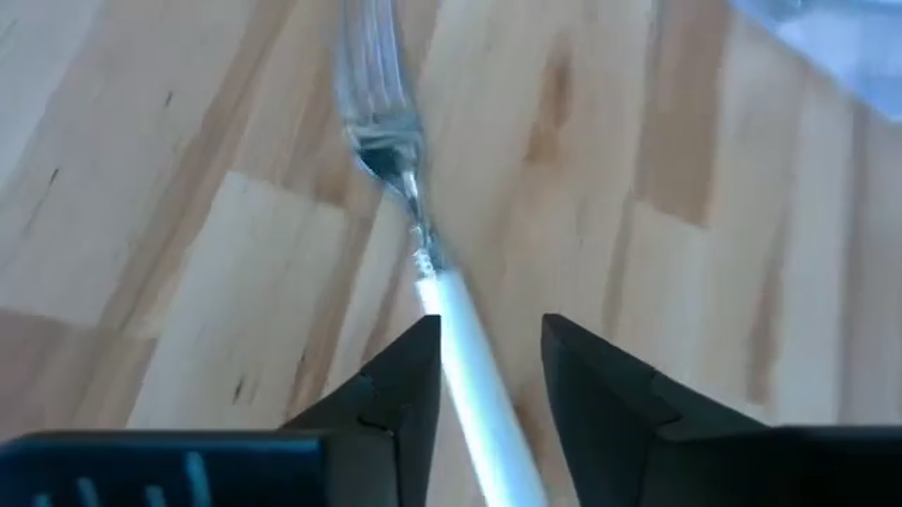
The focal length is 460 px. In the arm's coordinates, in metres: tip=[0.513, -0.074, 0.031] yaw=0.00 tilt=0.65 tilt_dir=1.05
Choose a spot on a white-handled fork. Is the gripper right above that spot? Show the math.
White-handled fork: pixel (454, 335)
Going straight down, the gripper lands at: (451, 340)
Offset right in the image ≈ 0.001 m
Offset up in the image ≈ 0.002 m
Image right, in the arm's axes = (cos(yaw), sin(yaw)) = (cos(0.00), sin(0.00)) = (1.000, 0.000)
Image up, in the arm's axes = (-sin(yaw), cos(yaw)) = (0.000, 1.000)
Move = offset right × image right + offset up × image up = 0.001 × (1.000, 0.000) + 0.002 × (0.000, 1.000) = (0.001, 0.002) m
Target = tip + move = (0.513, -0.074) + (0.001, 0.002) = (0.514, -0.072) m
Length of the move = √(0.001² + 0.002²) = 0.002 m
Lined up (within 0.02 m)? 0.002 < 0.02, so yes
